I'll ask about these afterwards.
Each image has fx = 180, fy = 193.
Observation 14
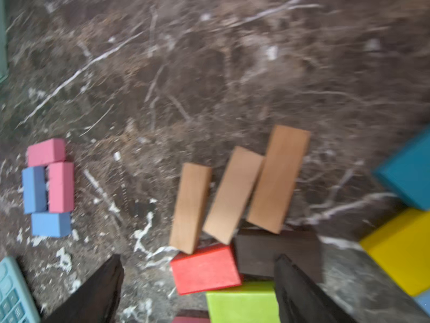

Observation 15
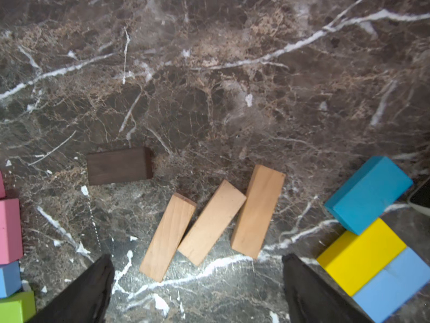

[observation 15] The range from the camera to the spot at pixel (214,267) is 177 mm.
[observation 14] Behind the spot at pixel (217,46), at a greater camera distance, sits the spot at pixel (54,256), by 60 mm.
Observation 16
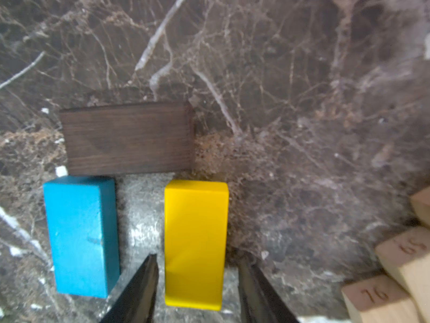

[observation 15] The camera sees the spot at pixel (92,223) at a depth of 178 mm.
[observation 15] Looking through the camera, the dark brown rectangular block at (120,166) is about 164 mm away.
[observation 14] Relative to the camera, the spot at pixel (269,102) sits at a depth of 160 mm.
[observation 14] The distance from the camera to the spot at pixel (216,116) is 173 mm.
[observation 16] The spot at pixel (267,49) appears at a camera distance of 88 mm.
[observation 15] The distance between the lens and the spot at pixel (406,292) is 163 mm.
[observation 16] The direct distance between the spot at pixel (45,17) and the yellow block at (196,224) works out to 121 mm.
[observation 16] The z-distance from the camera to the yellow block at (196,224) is 84 mm.
